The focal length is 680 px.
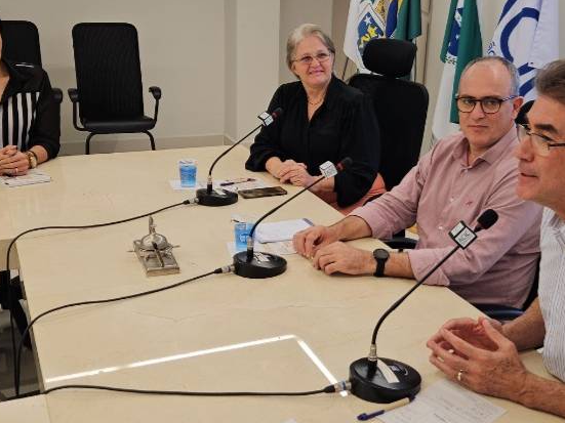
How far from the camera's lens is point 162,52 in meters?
5.69

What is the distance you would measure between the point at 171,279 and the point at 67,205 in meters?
0.74

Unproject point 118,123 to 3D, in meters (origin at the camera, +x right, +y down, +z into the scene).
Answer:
(-1.11, -0.60, 4.70)

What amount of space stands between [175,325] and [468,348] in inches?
25.0

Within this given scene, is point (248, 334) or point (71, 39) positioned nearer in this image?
point (248, 334)

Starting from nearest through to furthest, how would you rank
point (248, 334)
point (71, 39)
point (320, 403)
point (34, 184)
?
point (320, 403), point (248, 334), point (34, 184), point (71, 39)

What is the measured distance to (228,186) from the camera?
101 inches

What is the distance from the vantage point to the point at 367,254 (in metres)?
1.80

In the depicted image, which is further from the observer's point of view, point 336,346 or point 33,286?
point 33,286

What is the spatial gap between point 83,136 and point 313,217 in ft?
12.7

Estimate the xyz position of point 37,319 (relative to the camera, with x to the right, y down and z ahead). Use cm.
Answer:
(-54, 24, 154)

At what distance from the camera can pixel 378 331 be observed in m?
1.49

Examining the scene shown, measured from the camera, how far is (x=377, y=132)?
2.88m

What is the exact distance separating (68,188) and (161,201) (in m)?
0.38

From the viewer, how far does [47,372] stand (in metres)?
1.34

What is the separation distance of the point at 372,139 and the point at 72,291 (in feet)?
5.11

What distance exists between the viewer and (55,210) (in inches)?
89.0

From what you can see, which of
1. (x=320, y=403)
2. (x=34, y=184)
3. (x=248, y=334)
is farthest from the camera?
(x=34, y=184)

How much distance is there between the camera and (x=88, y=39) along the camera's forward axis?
4.84 meters

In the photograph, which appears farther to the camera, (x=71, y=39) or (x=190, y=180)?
(x=71, y=39)

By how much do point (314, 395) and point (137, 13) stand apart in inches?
190

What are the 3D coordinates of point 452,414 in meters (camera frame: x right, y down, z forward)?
(0.30, 0.36, 1.21)

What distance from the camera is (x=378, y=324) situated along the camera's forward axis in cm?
132
